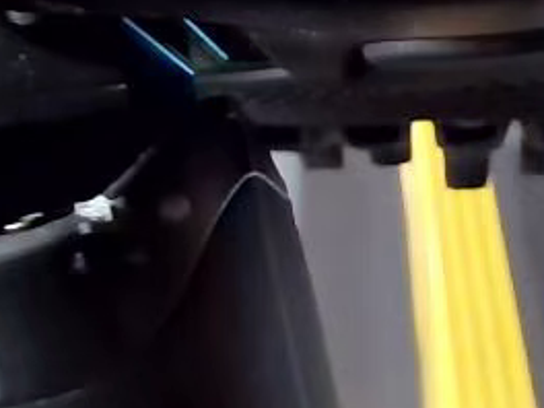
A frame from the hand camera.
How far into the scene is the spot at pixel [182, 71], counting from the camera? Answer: 0.073 m
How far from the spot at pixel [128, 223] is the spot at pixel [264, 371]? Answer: 0.023 m
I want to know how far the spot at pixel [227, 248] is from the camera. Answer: 0.067 m
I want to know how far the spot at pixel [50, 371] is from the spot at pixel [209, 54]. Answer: 0.038 m
